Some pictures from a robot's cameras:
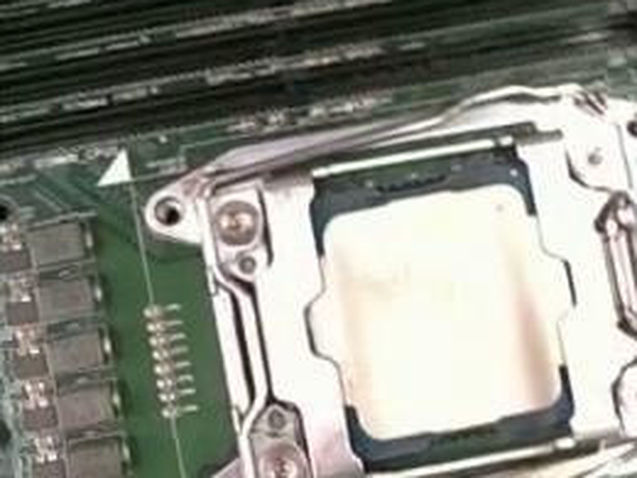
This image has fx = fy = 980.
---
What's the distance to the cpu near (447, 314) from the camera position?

18.2 centimeters

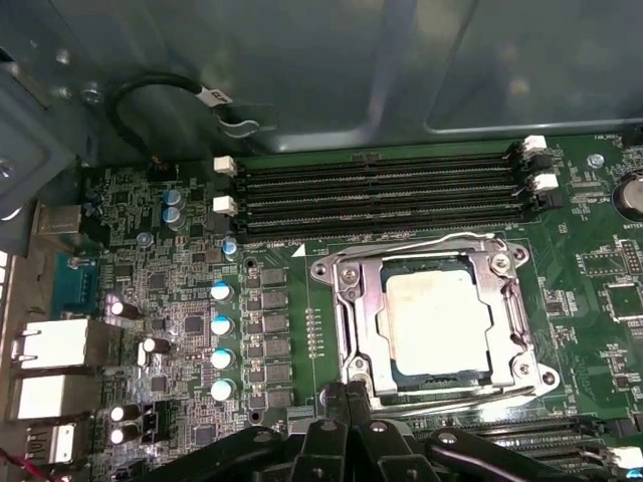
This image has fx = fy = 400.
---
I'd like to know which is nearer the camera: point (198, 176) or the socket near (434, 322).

the socket near (434, 322)

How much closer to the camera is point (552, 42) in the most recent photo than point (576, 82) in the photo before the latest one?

4.5 centimeters

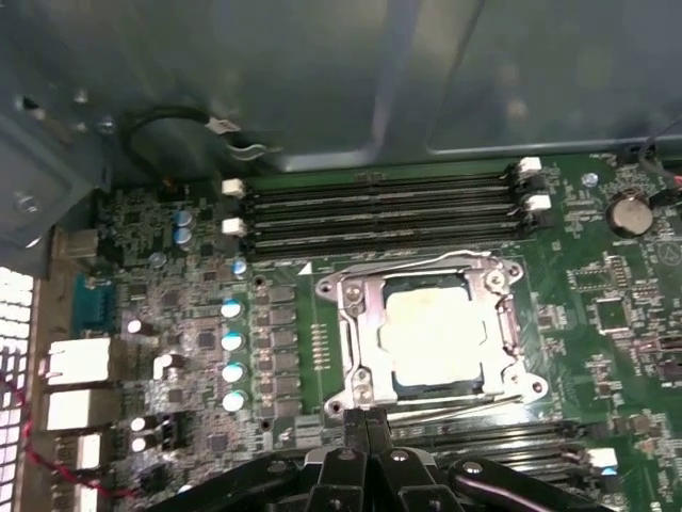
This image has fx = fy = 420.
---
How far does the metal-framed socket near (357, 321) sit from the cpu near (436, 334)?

3.7 centimeters

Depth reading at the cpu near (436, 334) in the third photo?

19.4 centimeters

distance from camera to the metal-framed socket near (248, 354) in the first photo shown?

18.4 centimeters

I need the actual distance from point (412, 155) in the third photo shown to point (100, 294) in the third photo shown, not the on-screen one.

16.8 centimeters

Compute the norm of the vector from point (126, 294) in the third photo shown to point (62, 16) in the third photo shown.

12.3 centimeters

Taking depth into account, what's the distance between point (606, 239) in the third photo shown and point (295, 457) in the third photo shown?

18.8 centimeters

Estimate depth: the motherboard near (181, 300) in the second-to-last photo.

18.0 centimeters

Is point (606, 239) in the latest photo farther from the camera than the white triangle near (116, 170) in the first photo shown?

yep

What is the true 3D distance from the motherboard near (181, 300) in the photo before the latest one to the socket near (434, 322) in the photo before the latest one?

11.2 centimeters

